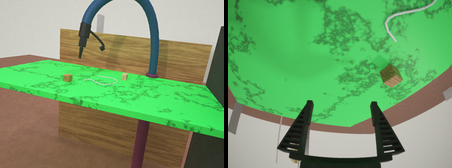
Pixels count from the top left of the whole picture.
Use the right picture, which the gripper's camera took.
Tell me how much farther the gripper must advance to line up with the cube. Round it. 0.09 m
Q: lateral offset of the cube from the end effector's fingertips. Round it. right by 0.10 m
